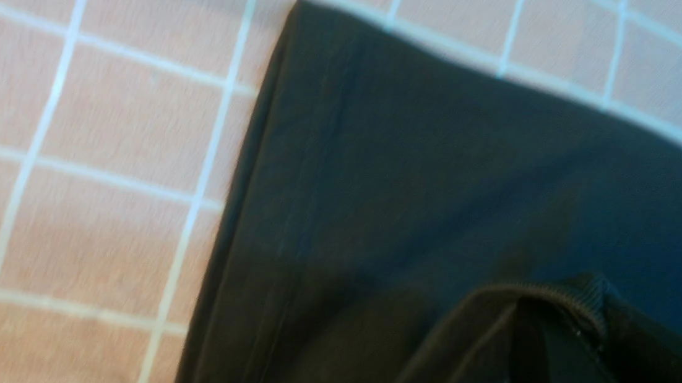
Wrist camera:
<question>Range to the surface at [531, 263]?</question>
<answer>Maybe 219 millimetres.</answer>
<question>need distance the shirt near [441, 186] to the tablecloth near [112, 155]</question>
<answer>116 millimetres or so.</answer>
<question>Out of the shirt near [441, 186] and the tablecloth near [112, 155], which is closer in?</question>
<answer>The tablecloth is closer to the camera.</answer>
<question>So how far away from us is the surface at [42, 180] in this picture?</question>
<answer>Around 170 millimetres.</answer>
<question>Estimate how far from the lens the surface at [189, 346] is.</question>
<answer>It's 180 millimetres away.</answer>
<question>Give me the range from the camera to the surface at [146, 331].</question>
<answer>Close to 177 millimetres.</answer>
<question>Find the depth of the surface at [258, 20].</question>
<answer>The surface at [258, 20] sits about 195 millimetres away.</answer>
<question>The surface at [258, 20] from the surface at [233, 353], distance?</question>
<answer>Just about 113 millimetres.</answer>
